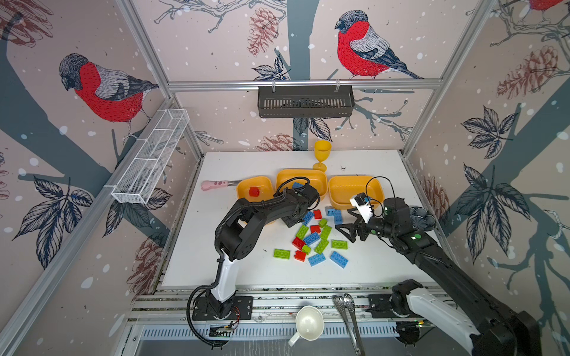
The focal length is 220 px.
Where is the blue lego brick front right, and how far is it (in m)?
(340, 260), 0.837 m
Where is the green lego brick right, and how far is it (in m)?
(339, 244), 0.890 m
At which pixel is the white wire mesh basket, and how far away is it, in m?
(159, 144), 0.850 m
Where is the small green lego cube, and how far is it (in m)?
(306, 249), 0.866 m
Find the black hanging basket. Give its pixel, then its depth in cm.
(298, 101), 110.0 cm
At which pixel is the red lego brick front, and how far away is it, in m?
(300, 255), 0.865 m
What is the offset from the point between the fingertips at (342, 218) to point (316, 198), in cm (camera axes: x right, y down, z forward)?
-8.8, -6.7, 4.1
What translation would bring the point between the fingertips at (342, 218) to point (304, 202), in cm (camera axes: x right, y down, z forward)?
-14.0, -6.7, -5.9
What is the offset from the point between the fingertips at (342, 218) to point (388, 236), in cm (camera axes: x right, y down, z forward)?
11.1, 2.7, -12.9
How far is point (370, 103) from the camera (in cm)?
107.0
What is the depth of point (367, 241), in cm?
90.4
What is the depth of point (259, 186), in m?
1.080
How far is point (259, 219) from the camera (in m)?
0.519
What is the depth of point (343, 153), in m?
1.242
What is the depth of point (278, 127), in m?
1.177
